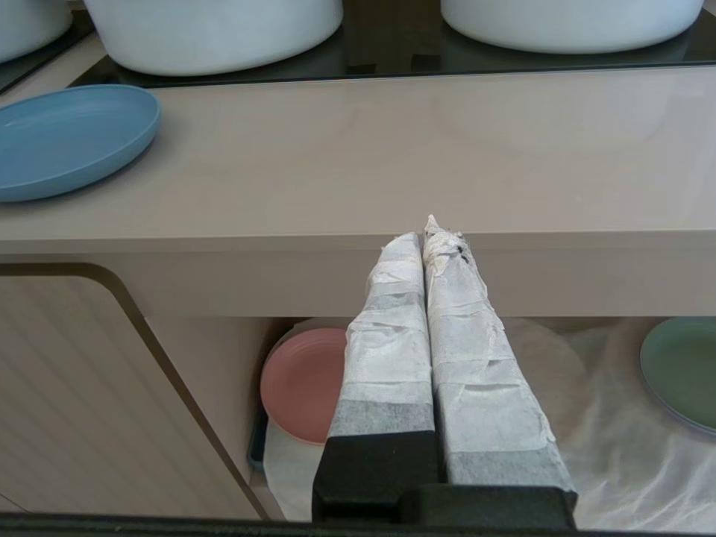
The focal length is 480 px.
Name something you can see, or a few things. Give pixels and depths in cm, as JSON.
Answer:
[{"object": "beige counter", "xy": [470, 156], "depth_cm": 41.3}, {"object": "light-blue plate", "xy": [45, 140], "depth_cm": 49.9}, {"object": "pink plate", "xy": [301, 384], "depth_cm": 76.1}]

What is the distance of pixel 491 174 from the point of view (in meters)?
0.393

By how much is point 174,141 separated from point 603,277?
408mm

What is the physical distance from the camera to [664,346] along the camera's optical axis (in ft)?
2.395

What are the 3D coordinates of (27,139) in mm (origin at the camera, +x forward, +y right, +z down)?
(499, -330, -129)

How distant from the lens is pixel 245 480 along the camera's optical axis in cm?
70.0

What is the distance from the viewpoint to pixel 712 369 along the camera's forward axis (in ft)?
2.288

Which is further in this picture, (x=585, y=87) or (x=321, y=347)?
(x=321, y=347)

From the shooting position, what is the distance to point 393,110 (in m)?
0.485

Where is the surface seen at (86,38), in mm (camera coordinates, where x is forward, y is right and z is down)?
(740, -405, -345)

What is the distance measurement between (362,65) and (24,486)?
78.7 centimetres

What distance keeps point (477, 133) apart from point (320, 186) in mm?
158

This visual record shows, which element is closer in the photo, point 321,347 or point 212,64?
point 212,64

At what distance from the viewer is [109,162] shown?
417 mm

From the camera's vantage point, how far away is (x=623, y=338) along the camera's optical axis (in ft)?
2.495

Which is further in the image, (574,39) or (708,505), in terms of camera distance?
(708,505)

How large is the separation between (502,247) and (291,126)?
0.251m

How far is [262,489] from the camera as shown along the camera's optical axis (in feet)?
2.418
